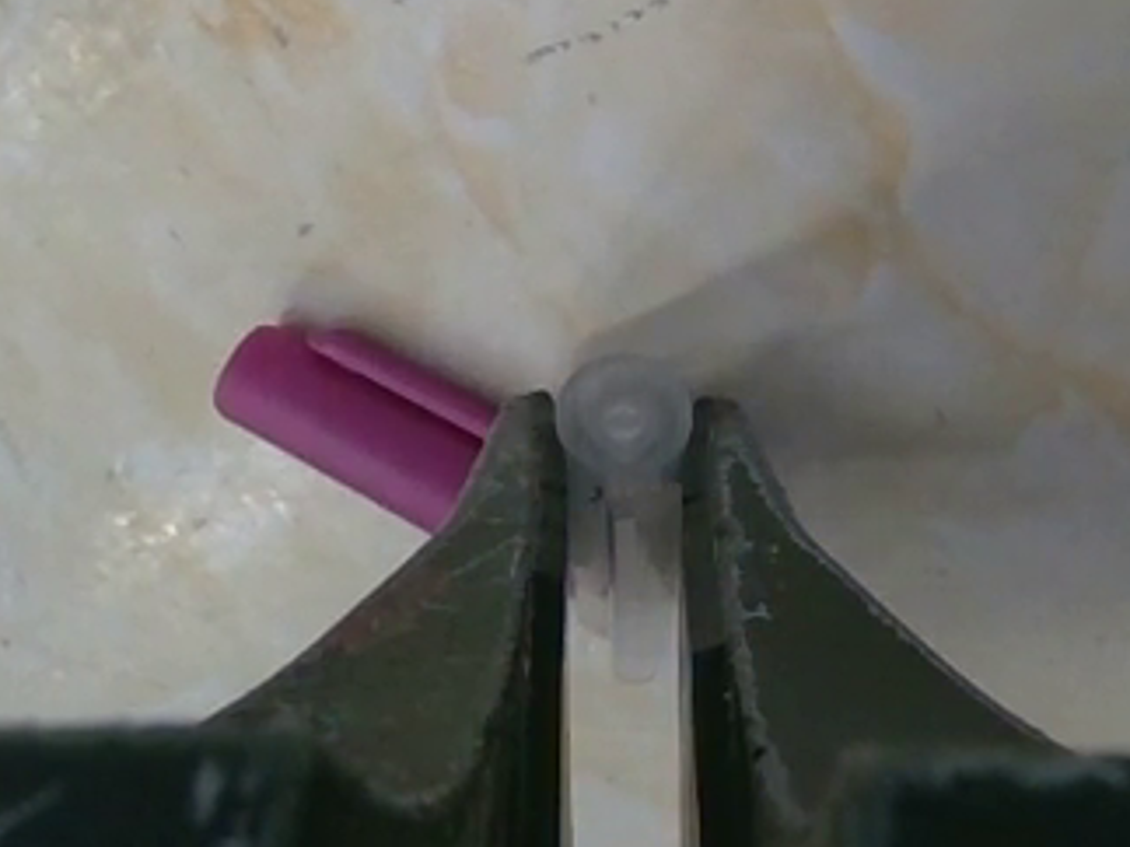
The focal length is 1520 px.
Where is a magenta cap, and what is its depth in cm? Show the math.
Pixel: (348, 418)
Endpoints: (320, 469), (390, 347)
Apparent span = sqrt((390 - 320)^2 + (469 - 347)^2) = 141 px
True span: about 1.5 cm
Distance = focal length * true span / apparent span = 1520 * 1.5 / 141 = 16.2 cm
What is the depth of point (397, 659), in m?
0.082
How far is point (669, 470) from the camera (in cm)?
14.7
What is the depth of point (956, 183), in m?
0.131
